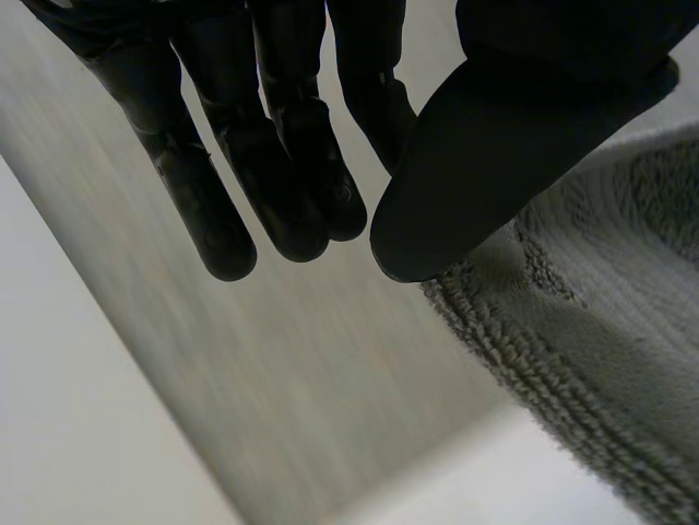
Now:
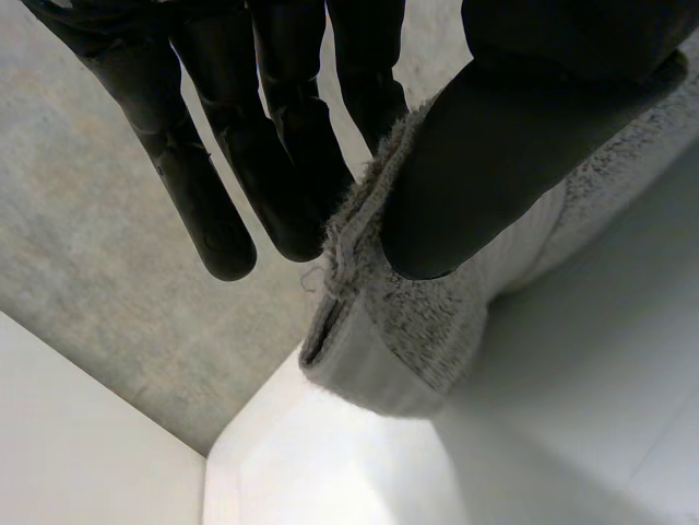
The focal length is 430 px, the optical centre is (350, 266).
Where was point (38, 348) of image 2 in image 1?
[142, 387]
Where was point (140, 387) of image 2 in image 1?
[230, 460]
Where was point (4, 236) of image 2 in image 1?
[145, 258]
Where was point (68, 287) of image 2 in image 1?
[188, 326]
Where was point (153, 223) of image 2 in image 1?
[293, 276]
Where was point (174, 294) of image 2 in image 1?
[294, 363]
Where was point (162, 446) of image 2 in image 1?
out of view
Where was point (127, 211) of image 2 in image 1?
[269, 257]
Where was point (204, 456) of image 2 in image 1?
out of view
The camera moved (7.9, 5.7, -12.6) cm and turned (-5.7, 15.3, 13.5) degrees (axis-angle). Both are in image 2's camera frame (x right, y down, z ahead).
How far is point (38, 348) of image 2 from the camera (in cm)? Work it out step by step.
Same point in image 1: (142, 387)
Lens distortion: small
Without the rotation = (142, 387) rotated by (5.7, -15.3, -13.5) degrees = (23, 425)
Shift in y = 425 − 348 = 77 px
Pixels from centre = 425 − 266 = 159 px
Depth = (focal length × move down − pixels from centre × move ahead) / shift = (430 × 5.7 − 159 × (-12.6)) / 77 = (2451 − (-2003.4)) / 77 = 4454.4 / 77 = 57.8 cm
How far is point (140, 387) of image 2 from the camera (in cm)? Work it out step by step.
Same point in image 1: (230, 460)
Lens distortion: small
Without the rotation = (230, 460) rotated by (5.7, -15.3, -13.5) degrees = (152, 465)
Shift in y = 465 − 387 = 78 px
Pixels from centre = 465 − 266 = 199 px
Depth = (focal length × move down − pixels from centre × move ahead) / shift = (430 × 5.7 − 199 × (-12.6)) / 78 = (2451 − (-2507.4)) / 78 = 4958.4 / 78 = 63.6 cm
